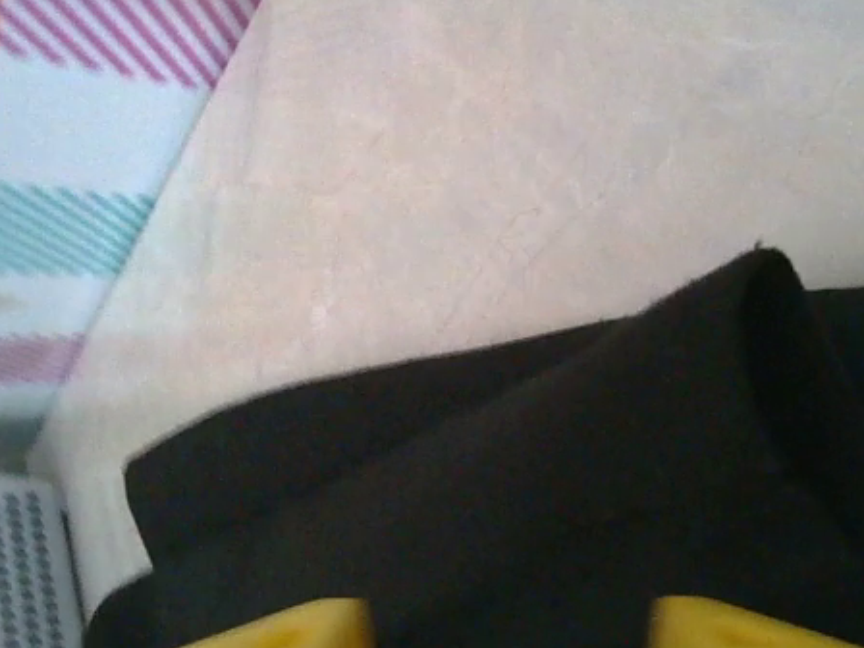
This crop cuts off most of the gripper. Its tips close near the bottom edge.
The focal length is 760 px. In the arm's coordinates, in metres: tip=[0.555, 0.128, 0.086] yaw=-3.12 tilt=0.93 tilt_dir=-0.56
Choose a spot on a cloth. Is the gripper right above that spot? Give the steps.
Cloth: at (722, 442)
Spot straight below the gripper: (731, 563)
Error right in the image ≈ -0.001 m
Error up in the image ≈ 0.020 m
Image right, in the arm's axes = (cos(yaw), sin(yaw)) = (cos(-3.12), sin(-3.12)) = (-1.000, -0.022)
Image up, in the arm's axes = (-sin(yaw), cos(yaw)) = (0.022, -1.000)
Move = error right × image right + error up × image up = -0.001 × (-1.000, -0.022) + 0.020 × (0.022, -1.000) = (0.001, -0.020) m
Target = tip + move = (0.555, 0.128) + (0.001, -0.020) = (0.556, 0.108) m
Distance to move = √(0.001² + (-0.020)²) = 0.02002 m
Lined up (within 0.02 m)? 0.02002 ≥ 0.02, so no
